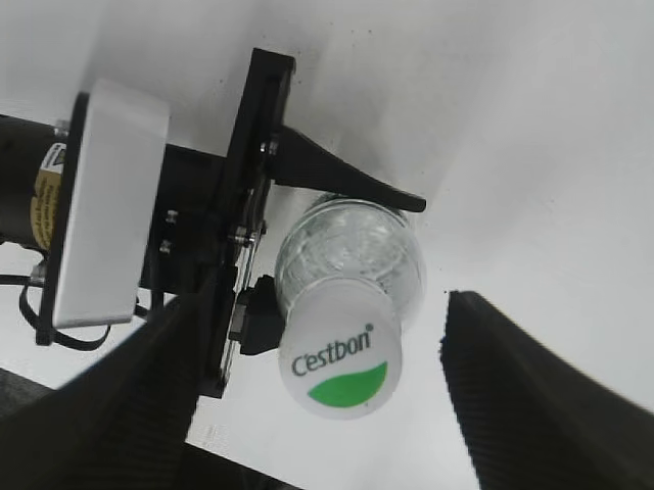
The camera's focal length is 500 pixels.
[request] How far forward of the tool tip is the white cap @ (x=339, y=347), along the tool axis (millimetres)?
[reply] 7 mm
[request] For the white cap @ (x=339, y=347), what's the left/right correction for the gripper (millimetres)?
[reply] right 4 mm
